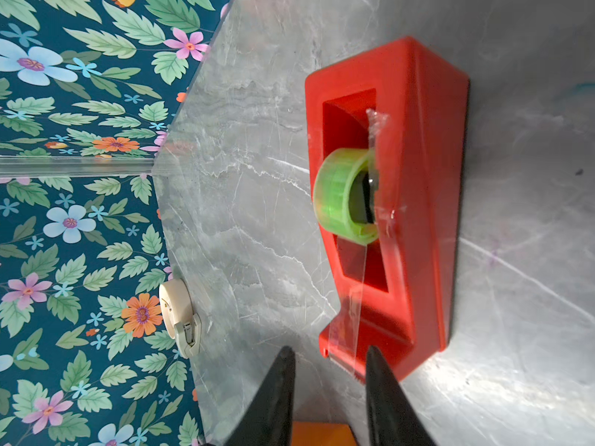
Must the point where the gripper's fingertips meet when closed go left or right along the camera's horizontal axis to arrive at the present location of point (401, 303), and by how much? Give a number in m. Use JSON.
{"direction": "right", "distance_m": 0.041}

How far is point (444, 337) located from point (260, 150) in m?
0.244

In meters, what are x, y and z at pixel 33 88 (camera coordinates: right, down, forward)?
(-0.414, -0.199, 0.435)

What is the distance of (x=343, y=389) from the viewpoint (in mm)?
240

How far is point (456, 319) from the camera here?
147mm

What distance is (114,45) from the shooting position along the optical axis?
14.89 inches

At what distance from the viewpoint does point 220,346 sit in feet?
1.633

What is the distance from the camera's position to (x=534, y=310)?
0.381ft

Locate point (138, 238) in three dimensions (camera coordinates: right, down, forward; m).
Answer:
(-0.454, 0.040, 0.774)

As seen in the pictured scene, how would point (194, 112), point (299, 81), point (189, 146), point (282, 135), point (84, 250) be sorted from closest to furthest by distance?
point (299, 81) → point (282, 135) → point (194, 112) → point (189, 146) → point (84, 250)

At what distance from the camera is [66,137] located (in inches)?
23.08

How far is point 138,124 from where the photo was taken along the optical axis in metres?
0.585

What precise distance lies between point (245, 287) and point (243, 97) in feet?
0.787

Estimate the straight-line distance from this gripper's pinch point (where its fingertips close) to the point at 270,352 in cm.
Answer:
27.6

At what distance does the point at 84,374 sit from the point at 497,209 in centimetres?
90.1

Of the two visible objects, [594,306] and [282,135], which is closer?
[594,306]

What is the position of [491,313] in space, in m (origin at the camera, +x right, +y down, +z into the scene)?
(0.109, 0.048, 0.131)

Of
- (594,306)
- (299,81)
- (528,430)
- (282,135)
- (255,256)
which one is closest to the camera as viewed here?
(594,306)

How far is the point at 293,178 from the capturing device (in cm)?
25.4

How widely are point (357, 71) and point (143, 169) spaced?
2.719 ft

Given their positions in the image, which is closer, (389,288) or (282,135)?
(389,288)

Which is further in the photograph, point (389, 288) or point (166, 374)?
point (166, 374)

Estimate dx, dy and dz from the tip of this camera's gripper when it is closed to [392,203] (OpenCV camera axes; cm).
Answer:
(2.9, -5.6, 0.3)

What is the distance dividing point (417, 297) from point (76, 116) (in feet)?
2.179

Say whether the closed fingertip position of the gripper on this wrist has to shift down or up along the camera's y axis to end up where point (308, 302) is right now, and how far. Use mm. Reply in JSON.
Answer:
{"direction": "down", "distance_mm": 29}

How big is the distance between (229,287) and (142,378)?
52.8 centimetres

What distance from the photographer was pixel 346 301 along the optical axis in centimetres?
14.2
